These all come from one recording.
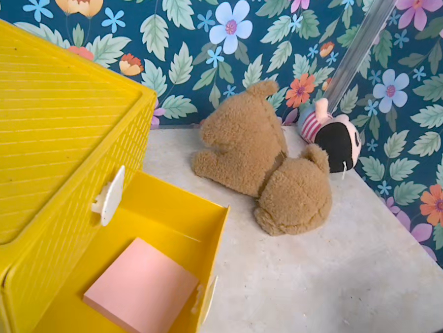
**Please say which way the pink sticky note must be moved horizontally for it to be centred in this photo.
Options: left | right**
right

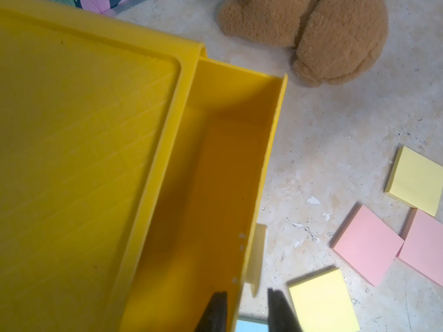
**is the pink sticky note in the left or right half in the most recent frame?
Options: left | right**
right

